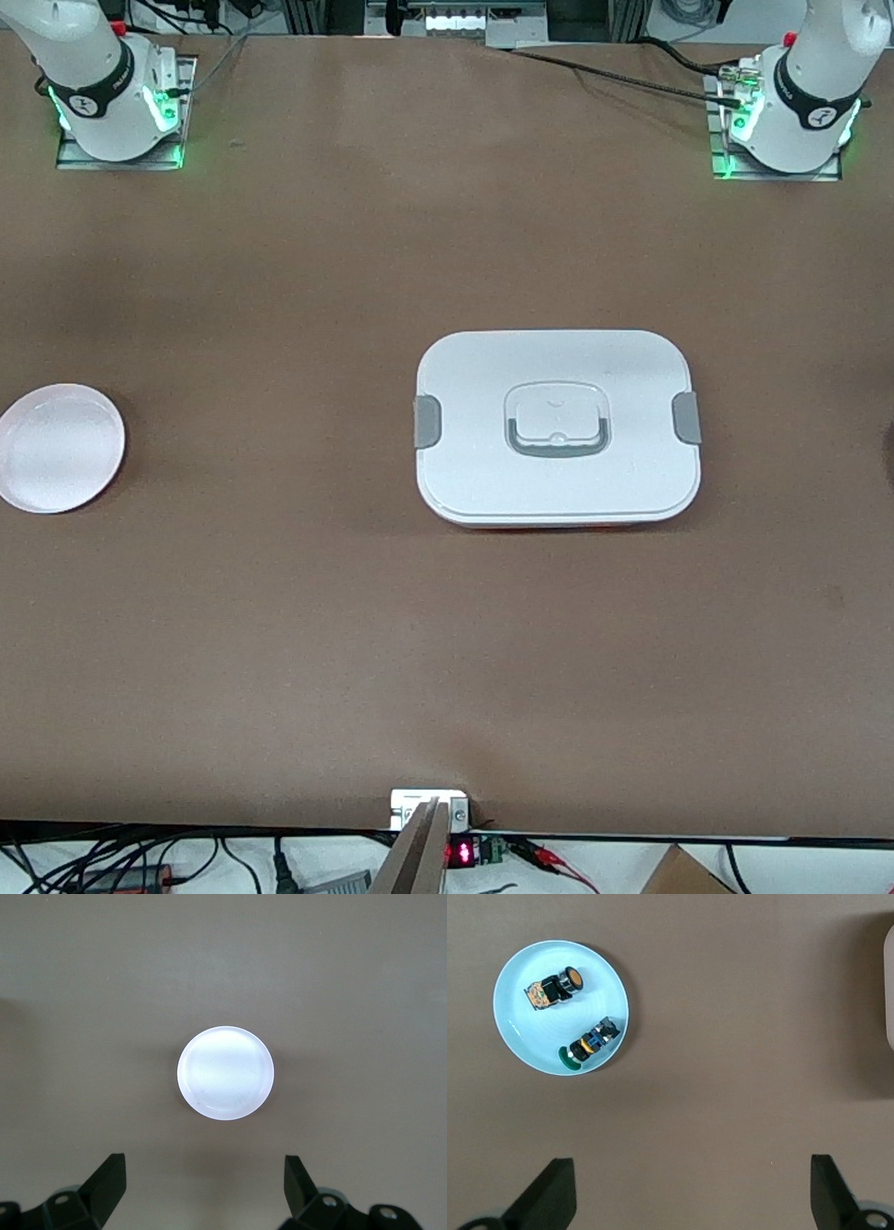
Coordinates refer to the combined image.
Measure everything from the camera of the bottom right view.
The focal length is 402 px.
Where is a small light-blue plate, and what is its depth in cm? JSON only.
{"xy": [522, 1022], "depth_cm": 55.7}
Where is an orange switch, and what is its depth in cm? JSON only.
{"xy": [557, 987], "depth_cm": 51.8}
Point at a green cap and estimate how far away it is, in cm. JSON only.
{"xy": [590, 1045], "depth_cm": 52.4}
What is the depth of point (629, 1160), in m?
0.587
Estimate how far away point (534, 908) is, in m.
0.534
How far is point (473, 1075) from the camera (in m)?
0.574
